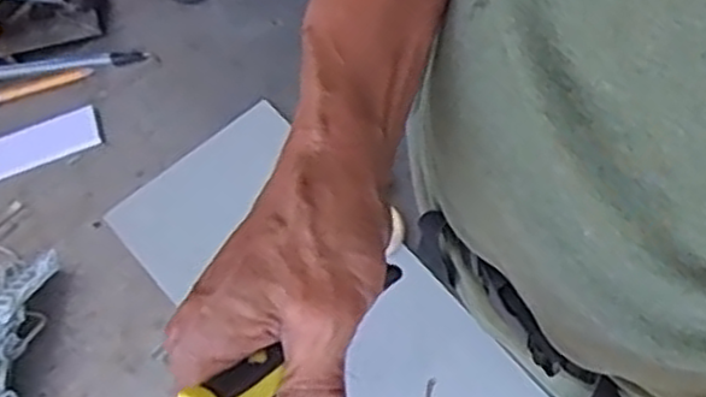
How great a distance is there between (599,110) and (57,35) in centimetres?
51.2

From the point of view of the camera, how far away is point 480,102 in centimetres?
33.6

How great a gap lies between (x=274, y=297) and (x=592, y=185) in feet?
0.385

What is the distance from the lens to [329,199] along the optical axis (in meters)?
0.313

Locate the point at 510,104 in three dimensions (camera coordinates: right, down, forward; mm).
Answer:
(60, -36, 313)

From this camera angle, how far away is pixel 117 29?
2.276 feet

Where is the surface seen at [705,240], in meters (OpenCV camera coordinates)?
(0.124, 0.015, 0.278)

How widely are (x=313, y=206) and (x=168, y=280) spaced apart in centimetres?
32.4

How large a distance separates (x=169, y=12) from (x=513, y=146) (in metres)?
0.446

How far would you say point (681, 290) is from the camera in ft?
0.912

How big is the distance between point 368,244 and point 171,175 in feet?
1.155

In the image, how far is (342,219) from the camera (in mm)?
312

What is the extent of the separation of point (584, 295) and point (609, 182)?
0.054 metres

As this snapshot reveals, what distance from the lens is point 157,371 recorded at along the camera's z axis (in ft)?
1.903

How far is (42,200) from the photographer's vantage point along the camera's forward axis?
64.9 cm

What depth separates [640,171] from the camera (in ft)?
0.930

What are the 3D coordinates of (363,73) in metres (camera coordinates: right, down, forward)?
(0.006, -0.050, 0.342)

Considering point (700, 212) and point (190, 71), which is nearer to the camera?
point (700, 212)

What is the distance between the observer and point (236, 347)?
30.4 cm

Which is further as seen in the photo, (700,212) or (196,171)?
(196,171)
